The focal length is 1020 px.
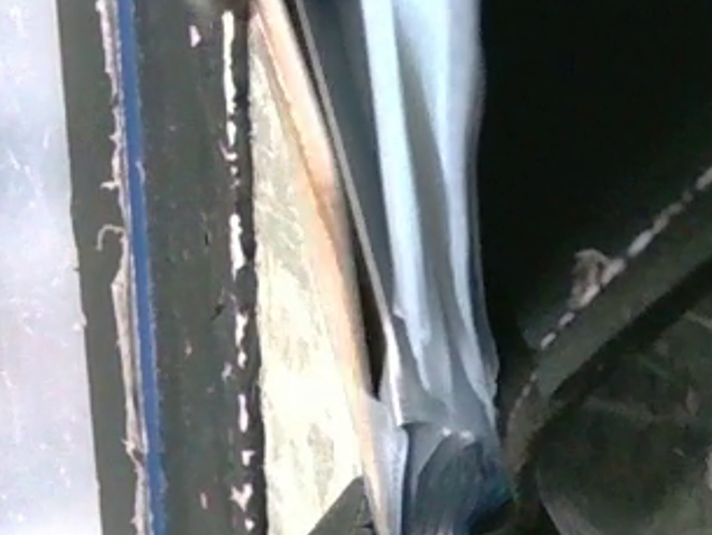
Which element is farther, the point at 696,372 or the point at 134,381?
the point at 134,381

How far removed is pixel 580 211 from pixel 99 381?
0.814 feet

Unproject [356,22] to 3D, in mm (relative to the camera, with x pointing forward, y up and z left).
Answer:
(95, 22, 0)

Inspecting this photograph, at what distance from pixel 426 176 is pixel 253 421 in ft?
0.511

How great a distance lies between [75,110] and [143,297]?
67mm

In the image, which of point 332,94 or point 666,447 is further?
point 666,447

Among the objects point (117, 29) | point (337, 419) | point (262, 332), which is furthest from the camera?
point (117, 29)

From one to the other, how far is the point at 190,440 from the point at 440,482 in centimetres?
17.5

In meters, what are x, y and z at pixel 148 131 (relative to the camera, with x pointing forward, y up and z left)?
(0.283, 0.035, 0.054)

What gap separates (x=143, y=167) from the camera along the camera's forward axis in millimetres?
287

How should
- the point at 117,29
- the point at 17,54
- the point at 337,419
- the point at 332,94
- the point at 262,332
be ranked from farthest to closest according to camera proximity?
the point at 17,54 → the point at 117,29 → the point at 262,332 → the point at 337,419 → the point at 332,94

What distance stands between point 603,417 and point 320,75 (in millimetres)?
67

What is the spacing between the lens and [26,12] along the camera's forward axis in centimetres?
36.3

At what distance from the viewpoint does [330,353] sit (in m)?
0.207

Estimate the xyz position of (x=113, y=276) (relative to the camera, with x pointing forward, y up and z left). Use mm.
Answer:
(307, -4, 69)

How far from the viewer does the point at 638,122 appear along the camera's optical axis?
0.114 metres

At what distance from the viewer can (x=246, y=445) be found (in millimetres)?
248

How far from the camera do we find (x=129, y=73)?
0.935ft

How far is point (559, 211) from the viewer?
11.2 centimetres

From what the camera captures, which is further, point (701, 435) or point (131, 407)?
point (131, 407)

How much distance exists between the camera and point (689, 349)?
12.4 centimetres

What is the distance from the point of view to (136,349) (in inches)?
11.72

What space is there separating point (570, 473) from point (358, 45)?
0.076m
